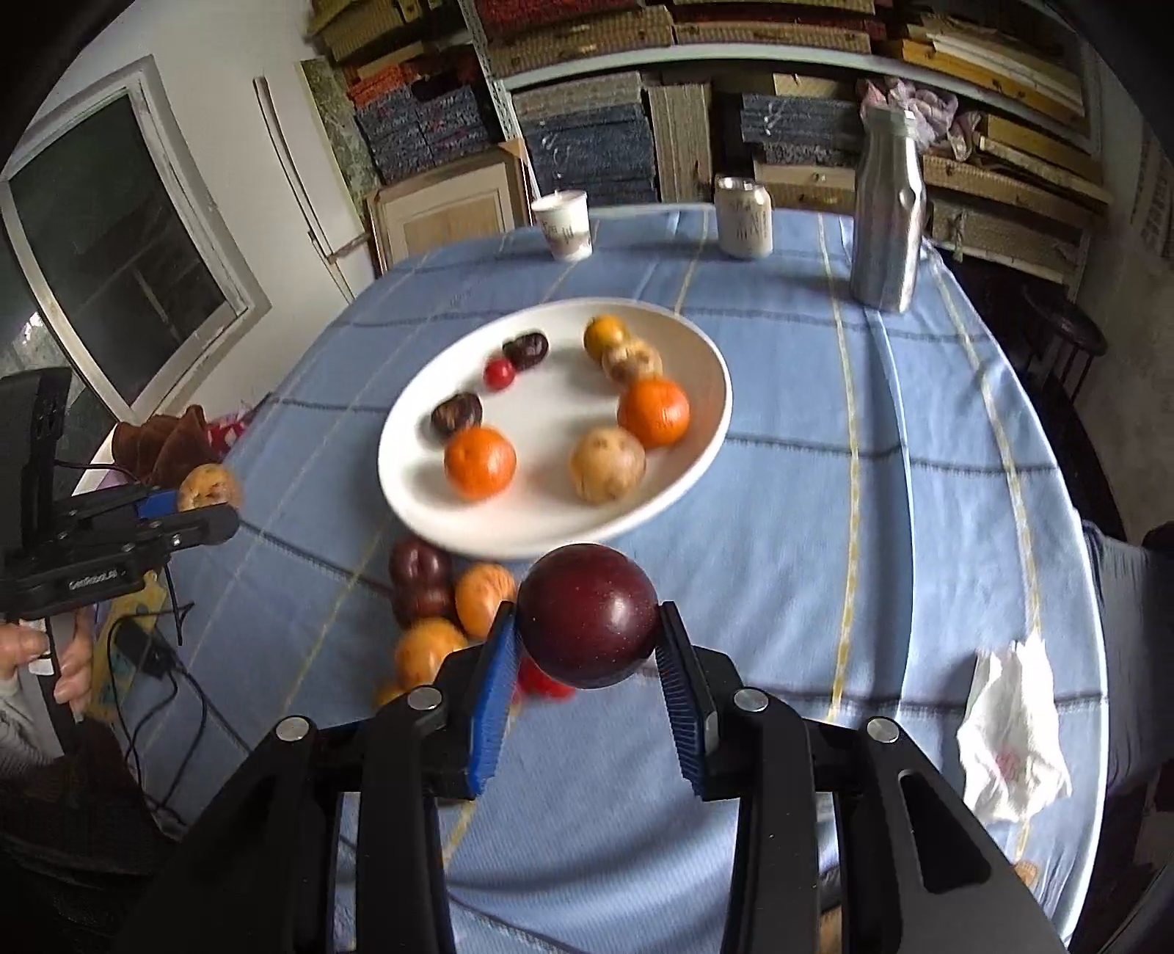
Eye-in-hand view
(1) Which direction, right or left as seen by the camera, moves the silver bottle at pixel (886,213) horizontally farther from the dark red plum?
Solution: Right.
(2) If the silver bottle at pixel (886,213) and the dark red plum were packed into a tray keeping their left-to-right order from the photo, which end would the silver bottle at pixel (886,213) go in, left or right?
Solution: Right.
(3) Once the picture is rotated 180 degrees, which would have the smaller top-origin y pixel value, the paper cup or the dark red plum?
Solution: The dark red plum.
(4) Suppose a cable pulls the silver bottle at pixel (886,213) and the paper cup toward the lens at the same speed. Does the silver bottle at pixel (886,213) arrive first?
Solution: Yes.
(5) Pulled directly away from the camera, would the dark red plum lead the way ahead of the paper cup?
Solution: No.
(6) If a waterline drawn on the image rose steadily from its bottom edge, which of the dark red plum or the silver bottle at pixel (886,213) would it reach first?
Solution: The dark red plum.
